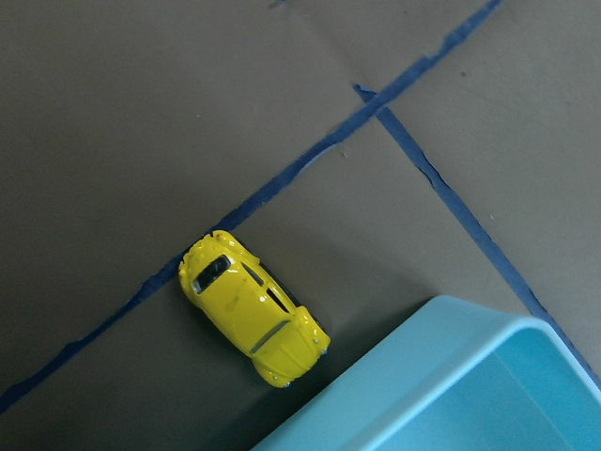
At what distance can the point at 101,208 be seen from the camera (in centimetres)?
28.0

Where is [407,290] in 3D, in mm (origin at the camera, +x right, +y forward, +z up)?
(71, 291, -45)

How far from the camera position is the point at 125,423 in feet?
0.942

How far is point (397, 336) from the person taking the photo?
274 millimetres

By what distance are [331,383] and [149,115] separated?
0.211 m

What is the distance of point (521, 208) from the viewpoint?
0.294 metres

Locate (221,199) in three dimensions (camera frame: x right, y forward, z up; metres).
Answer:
(-0.053, 0.284, 0.016)

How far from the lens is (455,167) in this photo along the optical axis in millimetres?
290

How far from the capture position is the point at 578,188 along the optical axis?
295 mm

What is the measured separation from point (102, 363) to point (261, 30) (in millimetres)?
240

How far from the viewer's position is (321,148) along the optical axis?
0.286m

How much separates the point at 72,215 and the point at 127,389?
0.391ft

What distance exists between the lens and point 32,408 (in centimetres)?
28.4

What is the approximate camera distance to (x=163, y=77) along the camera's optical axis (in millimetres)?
279

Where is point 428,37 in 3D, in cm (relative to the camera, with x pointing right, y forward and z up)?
(8.4, 28.6, 12.3)

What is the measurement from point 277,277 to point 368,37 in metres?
0.169

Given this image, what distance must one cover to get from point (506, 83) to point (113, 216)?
274 mm

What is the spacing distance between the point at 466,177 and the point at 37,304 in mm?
295
